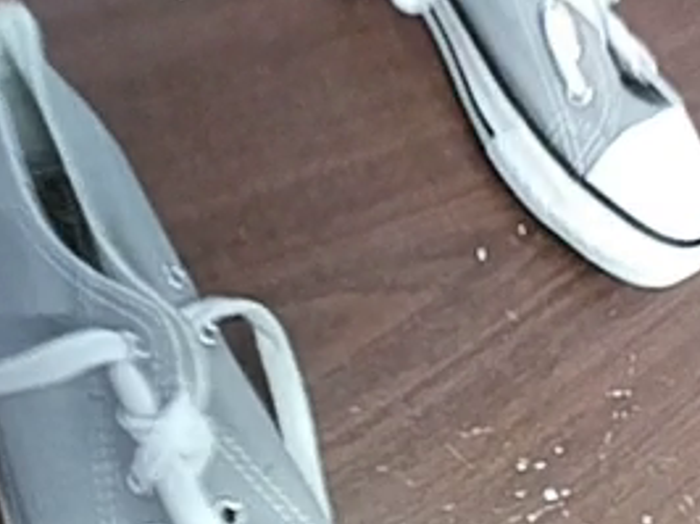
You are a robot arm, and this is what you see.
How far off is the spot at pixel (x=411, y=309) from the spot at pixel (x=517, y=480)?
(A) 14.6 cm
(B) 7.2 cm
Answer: (B) 7.2 cm
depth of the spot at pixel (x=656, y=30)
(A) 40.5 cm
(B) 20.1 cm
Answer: (A) 40.5 cm
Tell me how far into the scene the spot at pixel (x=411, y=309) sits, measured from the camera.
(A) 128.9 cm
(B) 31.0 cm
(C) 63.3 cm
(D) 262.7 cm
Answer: (B) 31.0 cm
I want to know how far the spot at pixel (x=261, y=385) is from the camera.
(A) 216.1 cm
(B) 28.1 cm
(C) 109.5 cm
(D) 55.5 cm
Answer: (B) 28.1 cm
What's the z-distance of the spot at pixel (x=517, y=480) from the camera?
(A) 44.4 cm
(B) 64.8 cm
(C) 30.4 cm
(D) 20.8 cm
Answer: (C) 30.4 cm
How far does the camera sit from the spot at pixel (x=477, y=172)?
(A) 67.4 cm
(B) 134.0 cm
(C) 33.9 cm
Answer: (C) 33.9 cm
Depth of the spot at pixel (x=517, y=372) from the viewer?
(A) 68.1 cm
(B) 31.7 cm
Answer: (B) 31.7 cm
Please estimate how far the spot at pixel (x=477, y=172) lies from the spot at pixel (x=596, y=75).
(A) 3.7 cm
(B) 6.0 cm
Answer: (B) 6.0 cm
